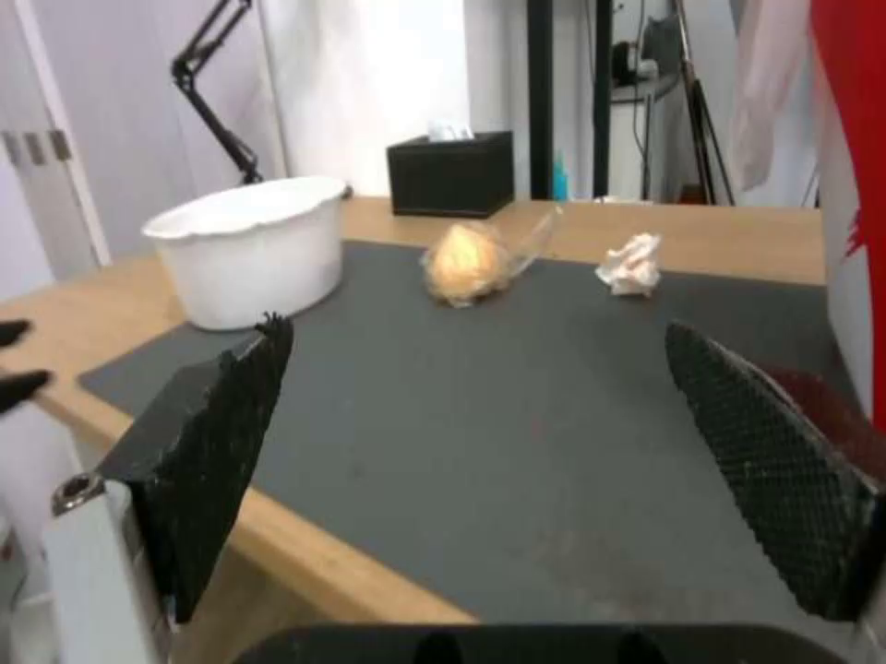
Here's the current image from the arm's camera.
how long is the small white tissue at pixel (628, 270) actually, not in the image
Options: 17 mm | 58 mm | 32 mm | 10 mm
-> 58 mm
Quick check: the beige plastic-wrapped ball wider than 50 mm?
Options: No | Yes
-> Yes
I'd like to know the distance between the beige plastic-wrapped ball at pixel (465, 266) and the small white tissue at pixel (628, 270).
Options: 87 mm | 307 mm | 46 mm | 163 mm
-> 163 mm
